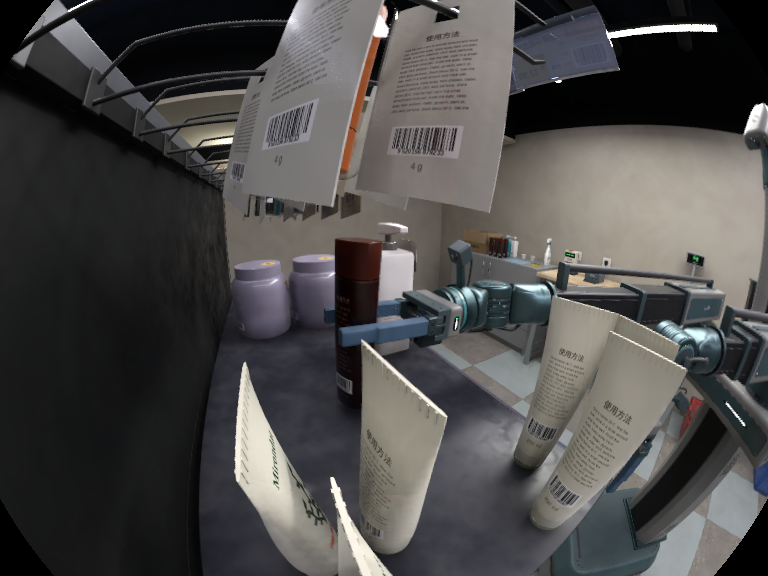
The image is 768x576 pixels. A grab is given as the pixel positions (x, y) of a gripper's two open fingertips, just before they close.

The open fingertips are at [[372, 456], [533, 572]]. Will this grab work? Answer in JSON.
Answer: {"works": false, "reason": "slips"}

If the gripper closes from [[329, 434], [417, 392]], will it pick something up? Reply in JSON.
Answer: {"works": true}

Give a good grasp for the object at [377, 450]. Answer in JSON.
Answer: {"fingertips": [[340, 389], [453, 476]]}

